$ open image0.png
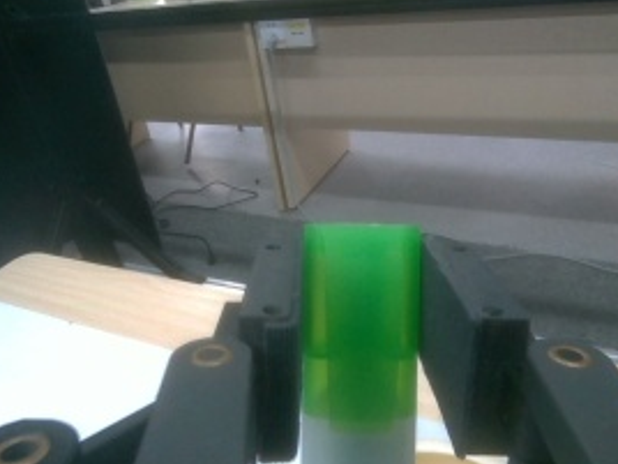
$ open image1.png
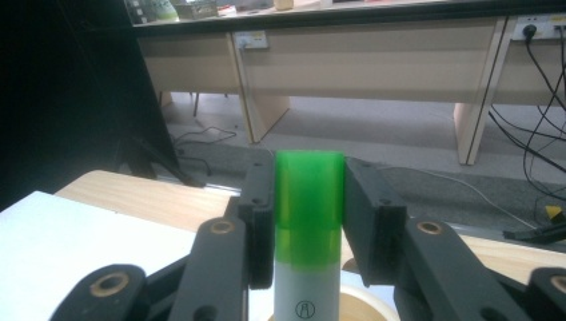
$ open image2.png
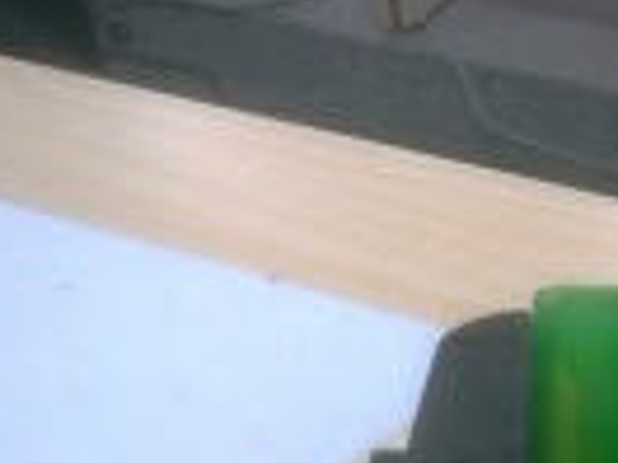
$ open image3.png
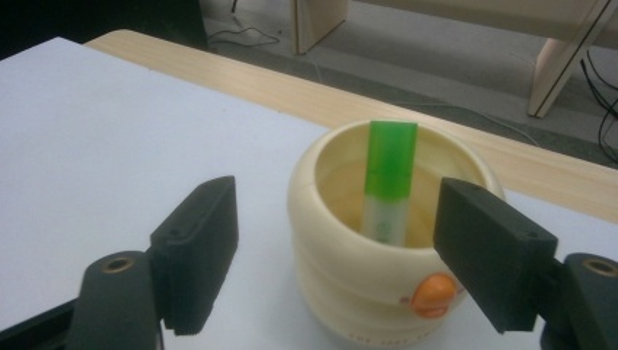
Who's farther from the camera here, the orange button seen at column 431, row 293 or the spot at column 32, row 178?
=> The spot at column 32, row 178.
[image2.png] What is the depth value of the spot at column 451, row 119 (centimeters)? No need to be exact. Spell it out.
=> One hundred fifty-two centimetres.
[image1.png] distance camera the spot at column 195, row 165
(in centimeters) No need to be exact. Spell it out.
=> One hundred sixty-nine centimetres.
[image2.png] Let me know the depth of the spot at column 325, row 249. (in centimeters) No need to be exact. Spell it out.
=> Thirty-four centimetres.
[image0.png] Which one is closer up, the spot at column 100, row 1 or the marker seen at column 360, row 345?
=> The marker seen at column 360, row 345.
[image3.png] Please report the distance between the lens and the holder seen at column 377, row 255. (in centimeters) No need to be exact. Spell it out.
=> Twelve centimetres.
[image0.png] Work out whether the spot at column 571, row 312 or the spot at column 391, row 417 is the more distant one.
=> The spot at column 571, row 312.
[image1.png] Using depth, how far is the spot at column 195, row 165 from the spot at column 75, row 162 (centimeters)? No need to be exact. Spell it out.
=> Sixty-one centimetres.
